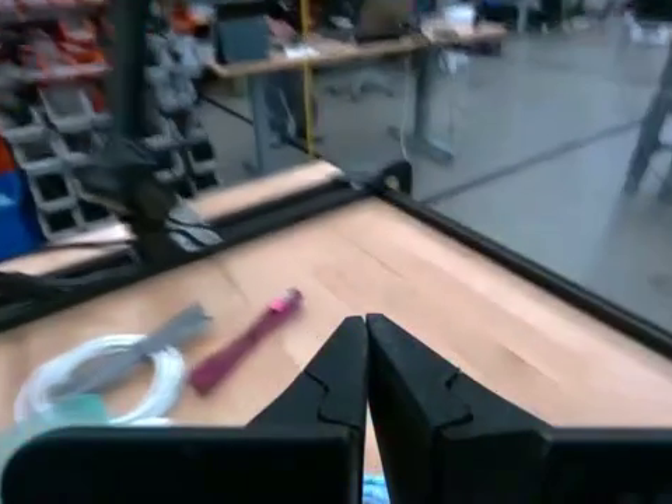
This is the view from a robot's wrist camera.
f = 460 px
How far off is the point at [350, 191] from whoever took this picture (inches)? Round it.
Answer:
About 30 inches.
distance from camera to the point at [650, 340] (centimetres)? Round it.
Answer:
The depth is 48 centimetres.
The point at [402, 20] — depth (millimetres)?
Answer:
Depth: 2630 millimetres.
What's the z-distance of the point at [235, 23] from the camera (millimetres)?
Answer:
I'd say 2005 millimetres.
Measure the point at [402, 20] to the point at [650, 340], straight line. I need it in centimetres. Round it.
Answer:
I get 259 centimetres.
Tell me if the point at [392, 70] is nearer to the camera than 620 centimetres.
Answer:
yes
